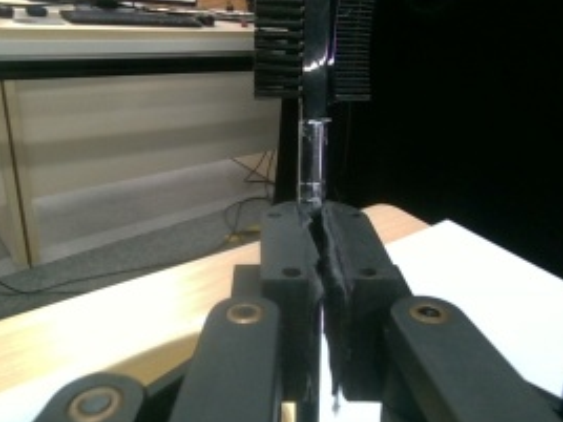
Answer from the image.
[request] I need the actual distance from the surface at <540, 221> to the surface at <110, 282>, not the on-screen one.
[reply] 1.23 meters.
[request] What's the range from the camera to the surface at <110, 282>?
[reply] 1.44 meters.
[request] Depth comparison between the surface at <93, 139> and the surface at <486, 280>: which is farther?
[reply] The surface at <93, 139>.
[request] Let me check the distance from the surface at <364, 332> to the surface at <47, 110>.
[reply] 1.41 meters.
